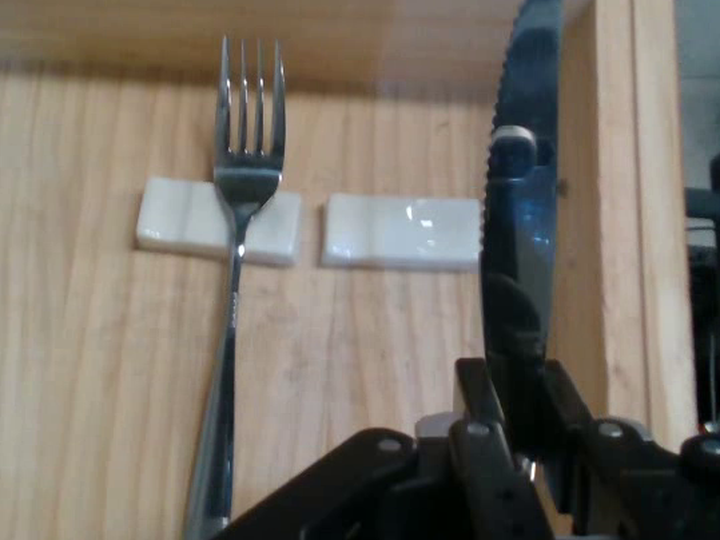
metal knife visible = yep
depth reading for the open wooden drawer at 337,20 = 14.4 in
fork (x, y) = 247,187
